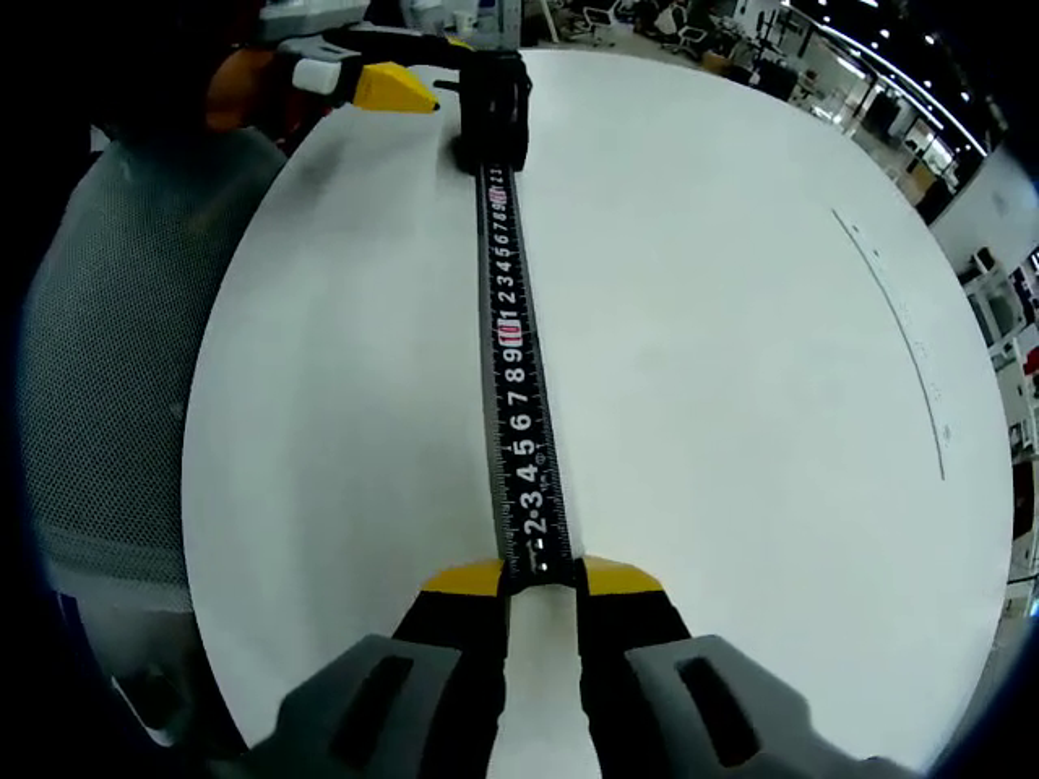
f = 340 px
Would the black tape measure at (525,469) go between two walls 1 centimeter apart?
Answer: no
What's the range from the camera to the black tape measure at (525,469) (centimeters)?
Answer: Around 12.1 centimeters.
